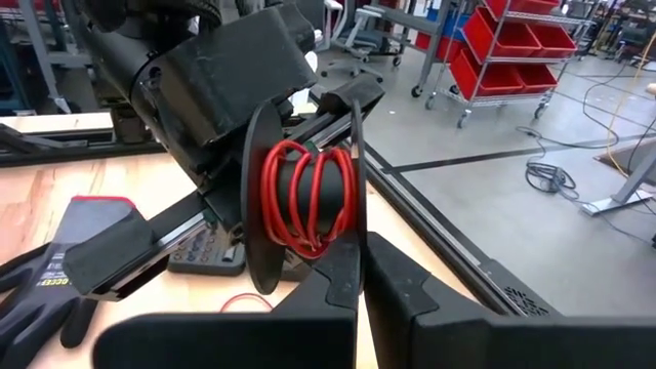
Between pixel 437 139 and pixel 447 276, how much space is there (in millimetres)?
2413

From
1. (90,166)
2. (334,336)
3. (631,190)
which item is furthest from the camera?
(631,190)

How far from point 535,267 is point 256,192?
73.66 inches

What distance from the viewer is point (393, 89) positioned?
357.7 centimetres

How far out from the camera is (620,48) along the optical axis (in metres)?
5.27

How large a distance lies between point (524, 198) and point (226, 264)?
222.4 cm

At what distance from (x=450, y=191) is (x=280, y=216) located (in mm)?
2097

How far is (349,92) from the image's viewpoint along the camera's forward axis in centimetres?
18.8

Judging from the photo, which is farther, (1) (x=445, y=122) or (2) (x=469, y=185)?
(1) (x=445, y=122)

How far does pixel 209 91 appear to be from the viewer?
12.5 cm

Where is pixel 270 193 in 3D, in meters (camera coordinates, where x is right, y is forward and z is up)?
(-0.021, 0.116, -0.002)

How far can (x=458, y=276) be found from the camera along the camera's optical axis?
0.43 meters

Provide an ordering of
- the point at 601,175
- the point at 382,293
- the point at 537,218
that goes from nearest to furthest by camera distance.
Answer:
the point at 382,293, the point at 537,218, the point at 601,175

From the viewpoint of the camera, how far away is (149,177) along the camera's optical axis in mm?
514

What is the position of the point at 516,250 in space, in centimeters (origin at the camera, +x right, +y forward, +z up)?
(96.5, 170.5, -33.3)

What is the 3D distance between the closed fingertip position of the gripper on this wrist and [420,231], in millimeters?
397

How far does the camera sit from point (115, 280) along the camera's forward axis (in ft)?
0.43

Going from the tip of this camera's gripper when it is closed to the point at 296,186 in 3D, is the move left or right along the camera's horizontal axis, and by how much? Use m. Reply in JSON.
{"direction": "left", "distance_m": 0.022}

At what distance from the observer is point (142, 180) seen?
0.51 m

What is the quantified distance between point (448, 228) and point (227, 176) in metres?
1.75

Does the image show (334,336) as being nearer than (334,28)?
Yes

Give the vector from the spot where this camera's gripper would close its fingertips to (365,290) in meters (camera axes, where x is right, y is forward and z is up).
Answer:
(-0.001, -0.017, -0.010)

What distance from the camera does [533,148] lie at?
2.81m

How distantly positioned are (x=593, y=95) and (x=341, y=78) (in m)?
3.39

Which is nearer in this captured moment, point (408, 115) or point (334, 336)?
point (334, 336)

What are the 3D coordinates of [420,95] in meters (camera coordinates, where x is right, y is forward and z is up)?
(0.962, 3.494, 0.954)

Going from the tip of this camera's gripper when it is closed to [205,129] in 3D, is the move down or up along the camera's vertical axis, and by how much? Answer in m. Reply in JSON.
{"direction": "up", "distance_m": 0.042}
